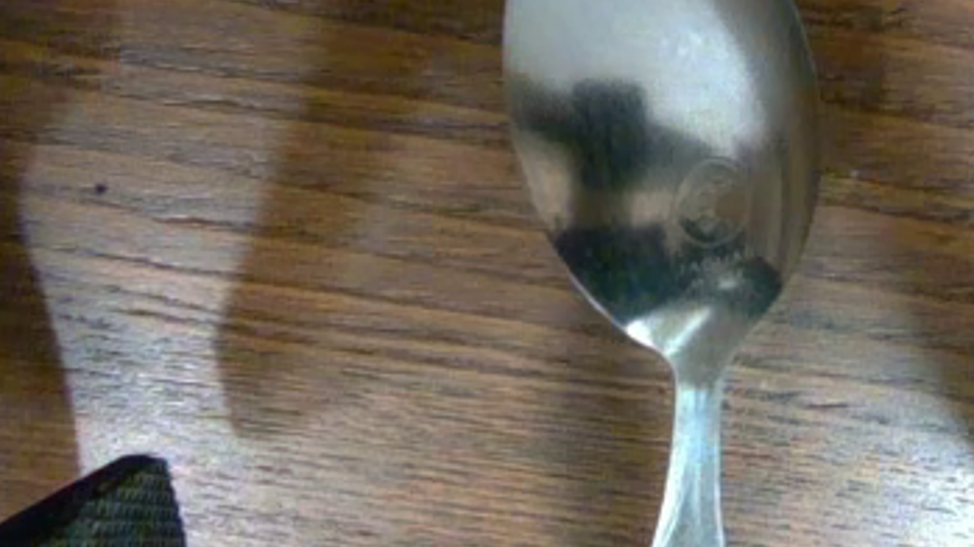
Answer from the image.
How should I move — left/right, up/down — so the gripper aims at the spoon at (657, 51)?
For a straight-on approach to the spoon at (657, 51), shift the end effector 4 mm to the right and 49 mm up.
